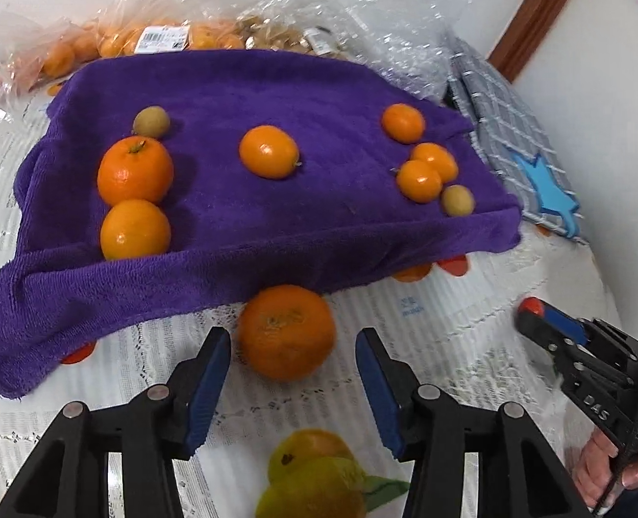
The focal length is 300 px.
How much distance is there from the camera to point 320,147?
21.5 cm

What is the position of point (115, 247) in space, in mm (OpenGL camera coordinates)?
(-85, 5, -106)

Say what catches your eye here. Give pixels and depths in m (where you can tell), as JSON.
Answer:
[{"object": "large orange", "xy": [287, 332], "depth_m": 0.112}, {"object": "greenish-brown fruit", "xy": [151, 121], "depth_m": 0.157}, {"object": "purple towel", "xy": [249, 232], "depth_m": 0.159}, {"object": "clear plastic bag", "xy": [181, 41]}]

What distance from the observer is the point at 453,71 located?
0.335 metres

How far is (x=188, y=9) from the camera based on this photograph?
8.70 inches

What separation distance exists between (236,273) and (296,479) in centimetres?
9.5

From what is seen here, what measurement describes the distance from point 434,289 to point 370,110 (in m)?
0.184

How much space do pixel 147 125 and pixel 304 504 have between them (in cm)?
22.8

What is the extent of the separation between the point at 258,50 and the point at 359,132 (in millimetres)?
120

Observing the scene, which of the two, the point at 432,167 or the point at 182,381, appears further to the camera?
the point at 432,167

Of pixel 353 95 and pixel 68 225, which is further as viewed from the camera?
pixel 353 95

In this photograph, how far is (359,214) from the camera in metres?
0.191

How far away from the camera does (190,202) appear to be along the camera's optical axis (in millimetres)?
156

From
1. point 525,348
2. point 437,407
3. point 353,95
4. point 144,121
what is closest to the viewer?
point 437,407

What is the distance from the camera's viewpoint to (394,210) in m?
0.204

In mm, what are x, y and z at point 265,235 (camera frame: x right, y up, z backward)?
(-29, 13, -161)

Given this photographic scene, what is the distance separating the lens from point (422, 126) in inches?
9.57

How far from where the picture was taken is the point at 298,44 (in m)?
0.268
